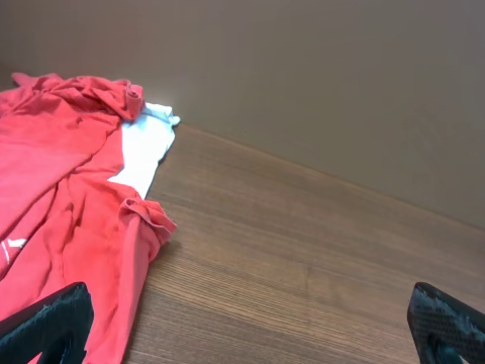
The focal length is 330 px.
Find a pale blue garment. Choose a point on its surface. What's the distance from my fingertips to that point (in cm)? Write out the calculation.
Where the fingertips would meet: at (249, 299), depth: about 9.5 cm
Pale blue garment: at (148, 132), depth: about 50.3 cm
Forward = object depth - fingertip depth = 50.3 - 9.5 = 40.8 cm
Right of the fingertips: about -16.0 cm
Down from the fingertips: about -11.0 cm
Total distance = sqrt(forward^2 + right^2 + down^2) = sqrt(40.8^2 + (-16.0)^2 + (-11.0)^2) = 45.2 cm
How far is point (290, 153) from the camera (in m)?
0.62
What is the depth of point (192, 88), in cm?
57.8
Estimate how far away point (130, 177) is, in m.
0.41
